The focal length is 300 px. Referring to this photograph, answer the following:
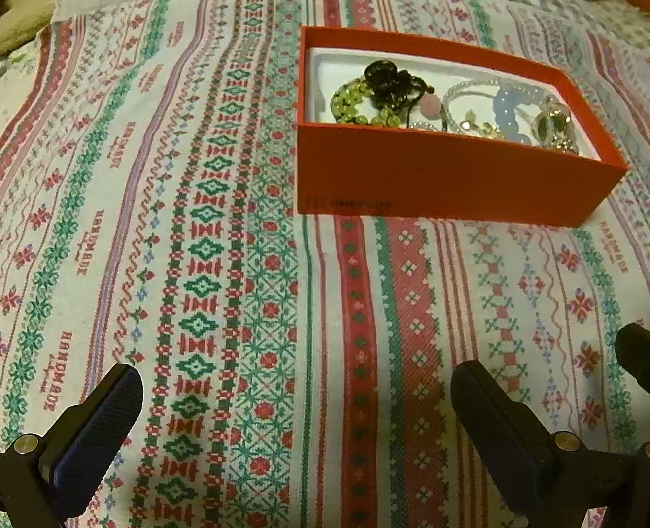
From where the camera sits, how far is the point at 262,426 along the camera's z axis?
132mm

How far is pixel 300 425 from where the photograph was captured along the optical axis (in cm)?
13.4

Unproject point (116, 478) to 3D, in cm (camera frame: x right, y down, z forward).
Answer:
(-9.1, 9.8, 11.5)

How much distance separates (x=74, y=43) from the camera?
24.4 centimetres

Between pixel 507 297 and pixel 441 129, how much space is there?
0.305 feet

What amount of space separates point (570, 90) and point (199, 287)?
260 mm

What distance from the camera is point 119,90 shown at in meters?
0.219

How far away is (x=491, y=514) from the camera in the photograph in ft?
0.373

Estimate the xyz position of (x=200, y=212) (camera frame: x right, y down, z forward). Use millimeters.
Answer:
(-65, -27, 175)

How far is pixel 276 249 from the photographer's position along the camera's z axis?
169mm

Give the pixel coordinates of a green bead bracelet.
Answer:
(349, 104)

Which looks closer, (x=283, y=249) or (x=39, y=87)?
(x=283, y=249)

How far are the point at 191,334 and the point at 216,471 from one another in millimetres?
62

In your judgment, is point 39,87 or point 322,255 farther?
point 39,87

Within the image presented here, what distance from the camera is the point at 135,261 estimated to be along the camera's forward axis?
0.160 meters

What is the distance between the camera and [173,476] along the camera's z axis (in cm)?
11.9

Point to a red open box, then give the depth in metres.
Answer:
(447, 179), 0.158 metres

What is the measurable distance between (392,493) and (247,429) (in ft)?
0.217

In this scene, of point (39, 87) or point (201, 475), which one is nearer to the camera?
point (201, 475)
